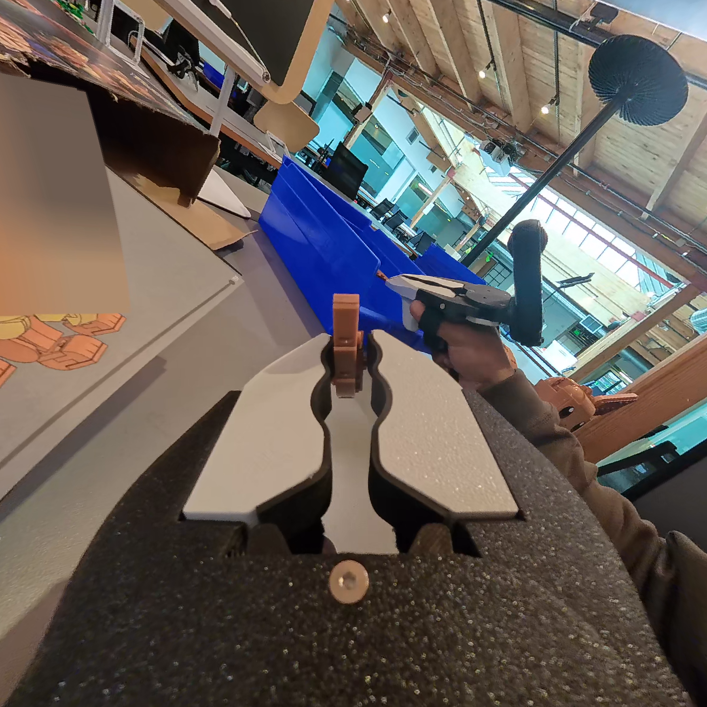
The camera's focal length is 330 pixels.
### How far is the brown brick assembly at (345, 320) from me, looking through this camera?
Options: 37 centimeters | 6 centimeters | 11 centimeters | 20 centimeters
11 centimeters

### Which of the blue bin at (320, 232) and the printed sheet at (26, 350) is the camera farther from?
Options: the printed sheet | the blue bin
the blue bin

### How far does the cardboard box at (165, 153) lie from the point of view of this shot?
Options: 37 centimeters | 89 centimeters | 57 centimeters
37 centimeters

